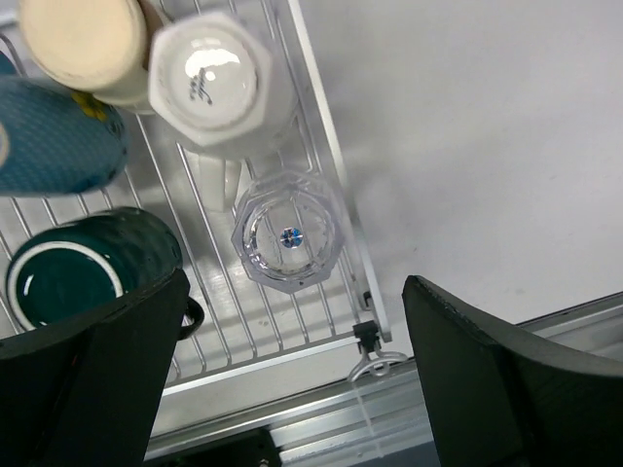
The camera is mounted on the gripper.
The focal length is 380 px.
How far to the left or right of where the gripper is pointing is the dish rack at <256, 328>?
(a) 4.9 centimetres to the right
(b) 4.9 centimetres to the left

b

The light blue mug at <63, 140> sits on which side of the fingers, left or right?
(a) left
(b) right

a

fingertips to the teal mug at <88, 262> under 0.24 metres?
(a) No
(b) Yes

b

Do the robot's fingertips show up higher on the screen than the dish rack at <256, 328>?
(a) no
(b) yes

b

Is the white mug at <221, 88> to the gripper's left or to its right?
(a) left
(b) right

a

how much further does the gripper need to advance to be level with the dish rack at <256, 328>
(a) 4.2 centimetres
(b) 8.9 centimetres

b

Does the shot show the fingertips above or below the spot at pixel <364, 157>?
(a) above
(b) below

b

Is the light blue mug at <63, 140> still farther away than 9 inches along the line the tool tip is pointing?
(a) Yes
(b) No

b

